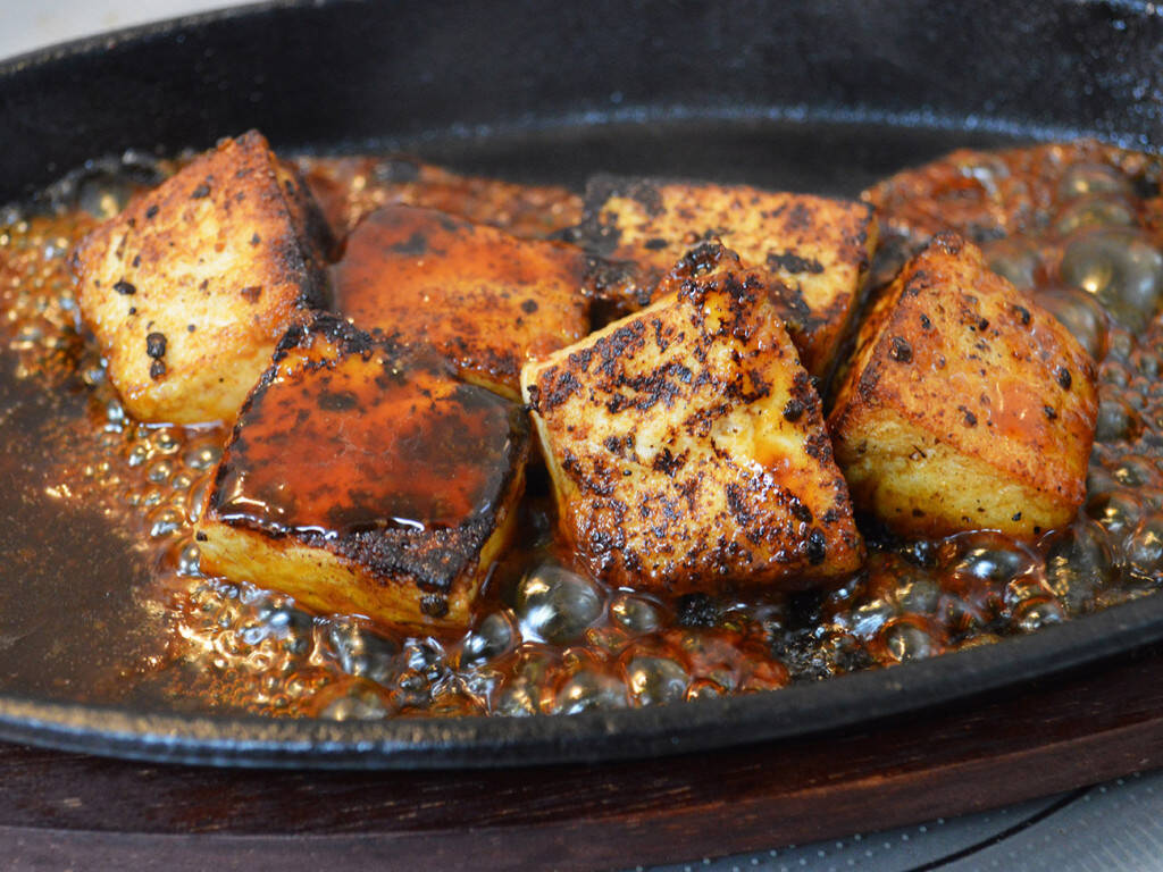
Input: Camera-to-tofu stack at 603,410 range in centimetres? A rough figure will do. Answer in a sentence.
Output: I'd estimate 17 centimeters.
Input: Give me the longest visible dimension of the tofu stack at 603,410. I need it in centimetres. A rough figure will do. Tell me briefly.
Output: Roughly 11 centimeters at its longest.
